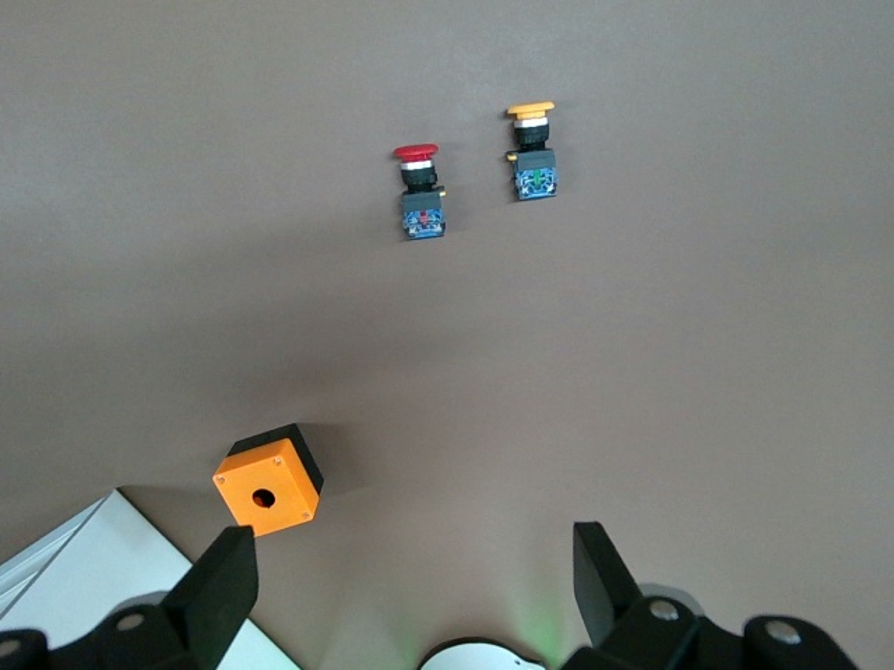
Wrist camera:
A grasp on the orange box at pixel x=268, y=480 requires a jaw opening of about 9 cm.
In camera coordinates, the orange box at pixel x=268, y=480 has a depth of 51 cm.
